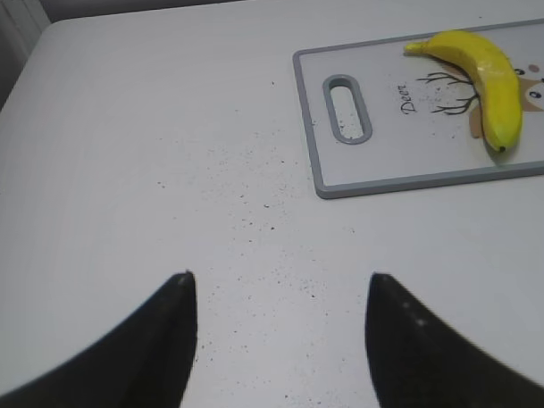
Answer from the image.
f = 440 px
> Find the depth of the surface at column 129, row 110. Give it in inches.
20.1 inches.
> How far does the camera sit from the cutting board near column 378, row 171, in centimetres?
The cutting board near column 378, row 171 sits about 41.4 centimetres away.
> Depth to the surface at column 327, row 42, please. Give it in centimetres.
Close to 55.3 centimetres.
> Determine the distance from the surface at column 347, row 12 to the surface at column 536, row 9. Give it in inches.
~9.3 inches
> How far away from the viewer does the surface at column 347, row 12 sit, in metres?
Roughly 0.588 metres.
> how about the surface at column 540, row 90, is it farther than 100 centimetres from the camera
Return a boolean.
false
